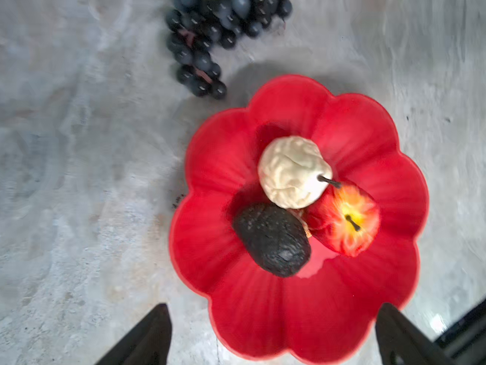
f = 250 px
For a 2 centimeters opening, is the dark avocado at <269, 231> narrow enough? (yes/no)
no

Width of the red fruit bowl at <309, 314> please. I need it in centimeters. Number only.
23.5

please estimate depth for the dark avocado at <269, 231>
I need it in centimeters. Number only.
23.0

